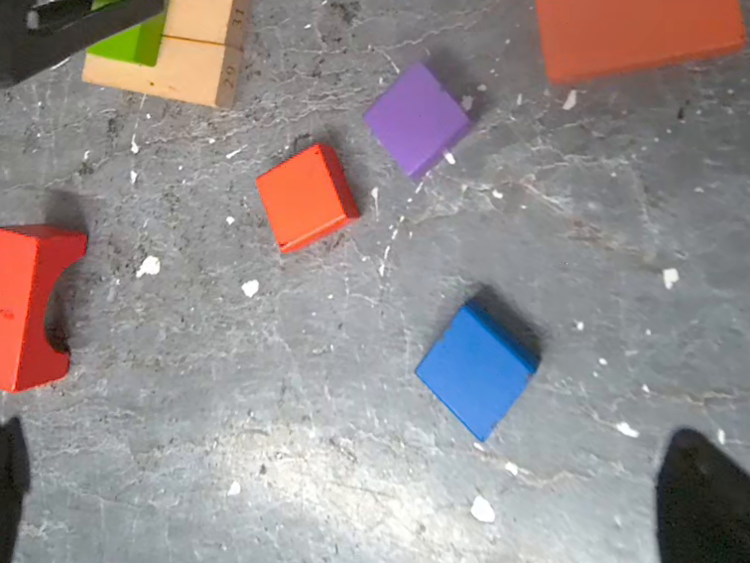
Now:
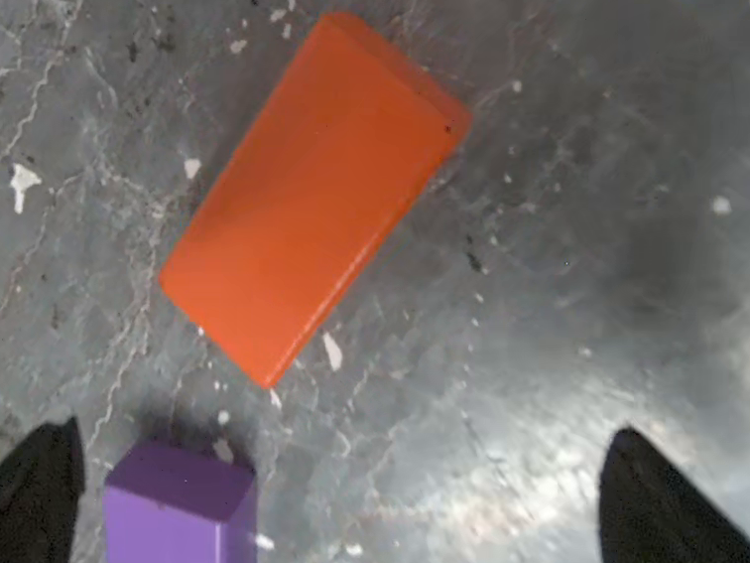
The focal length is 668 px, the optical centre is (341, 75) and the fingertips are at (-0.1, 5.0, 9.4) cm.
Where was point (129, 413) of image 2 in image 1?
[429, 49]
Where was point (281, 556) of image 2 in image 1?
[453, 170]
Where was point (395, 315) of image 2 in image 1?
[618, 107]
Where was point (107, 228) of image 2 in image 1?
out of view
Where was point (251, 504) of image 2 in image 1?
[460, 136]
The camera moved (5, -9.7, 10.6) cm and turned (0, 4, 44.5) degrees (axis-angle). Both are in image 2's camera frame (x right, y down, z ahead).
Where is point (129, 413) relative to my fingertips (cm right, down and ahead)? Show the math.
Match in image 1: (429, 49)
Lens distortion: small
Corrected for the turn = (429, 49) rotated by (0, -4, -44.5) degrees = (343, 12)
Shift in y = 12 - 413 = -401 px
Pixels from centre = 12 - 75 = -63 px
Depth = (focal length × move down - pixels from centre × move ahead) / shift = (668 × (-9.7) - (-63) × 10.6) / (-401) = (-6479.6 - (-667.8)) / (-401) = -5811.8 / (-401) = 14.5 cm
Right of the camera ≈ -4.6 cm
Down from the camera ≈ 6.9 cm
From the fingertips = (right, down, depth) - fingertips = (-4.6, 6.9, 14.5) - (-0.1, 5.0, 9.4) = (-4.5, 1.9, 5.1) cm
Would closing now pinch that exact spot? no
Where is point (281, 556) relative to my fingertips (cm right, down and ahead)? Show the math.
Match in image 1: (453, 170)
Lens distortion: small
Corrected for the turn = (453, 170) rotated by (0, -4, -44.5) degrees = (444, 81)
Shift in y = 81 - 556 = -475 px
Pixels from centre = 81 - 75 = 6 px
Depth = (focal length × move down - pixels from centre × move ahead) / shift = (668 × (-9.7) - 6 × 10.6) / (-475) = (-6479.6 - 63.6) / (-475) = -6543.2 / (-475) = 13.8 cm
Right of the camera ≈ -1.2 cm
Down from the camera ≈ 9.3 cm
From the fingertips = (right, down, depth) - fingertips = (-1.2, 9.3, 13.8) - (-0.1, 5.0, 9.4) = (-1.1, 4.3, 4.4) cm
Would closing now pinch that exact spot? no
